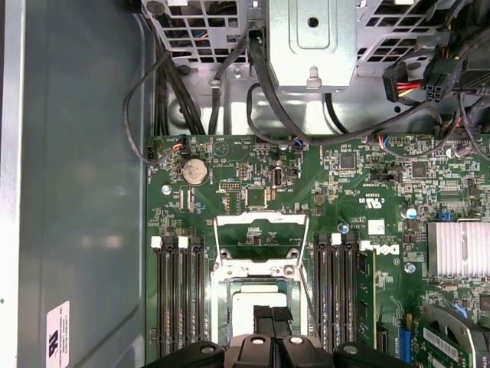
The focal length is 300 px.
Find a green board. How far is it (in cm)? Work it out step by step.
Location: (351, 184)
Edges: (318, 147), (318, 329)
Size in pixels = 329 - 147 = 182 px
True size ≈ 14.4 cm
Distance = focal length · true size / size in pixels = 300 · 14.4 / 182 = 23.7 cm
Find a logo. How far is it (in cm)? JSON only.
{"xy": [383, 249], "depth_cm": 24.1}
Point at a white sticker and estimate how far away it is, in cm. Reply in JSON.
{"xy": [58, 317], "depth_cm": 13.4}
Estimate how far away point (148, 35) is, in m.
0.246
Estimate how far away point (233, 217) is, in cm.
23.7
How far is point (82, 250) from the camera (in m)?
0.154
